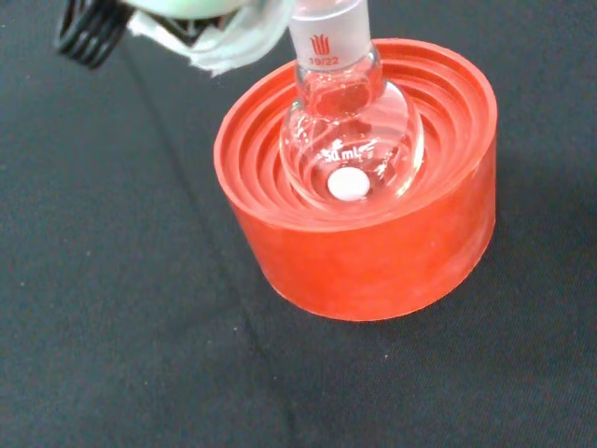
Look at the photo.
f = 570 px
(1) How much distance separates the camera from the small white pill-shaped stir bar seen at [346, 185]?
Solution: roughly 0.179 m
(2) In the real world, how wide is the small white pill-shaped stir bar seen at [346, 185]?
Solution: roughly 0.013 m
